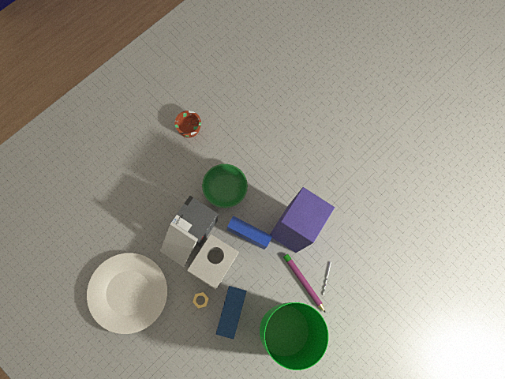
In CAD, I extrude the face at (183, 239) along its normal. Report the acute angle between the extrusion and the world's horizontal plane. about 29°
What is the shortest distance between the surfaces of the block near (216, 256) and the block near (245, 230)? about 3 cm
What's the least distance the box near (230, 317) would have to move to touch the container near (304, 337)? about 4 cm
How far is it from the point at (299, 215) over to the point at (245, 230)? about 14 cm
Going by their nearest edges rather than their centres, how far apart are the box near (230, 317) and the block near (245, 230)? about 8 cm
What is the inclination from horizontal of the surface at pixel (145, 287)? about 1°
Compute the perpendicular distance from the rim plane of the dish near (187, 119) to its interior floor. about 2 cm
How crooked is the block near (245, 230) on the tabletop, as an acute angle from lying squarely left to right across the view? about 27°
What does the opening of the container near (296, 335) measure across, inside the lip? about 10 cm
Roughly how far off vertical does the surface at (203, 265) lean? about 90°
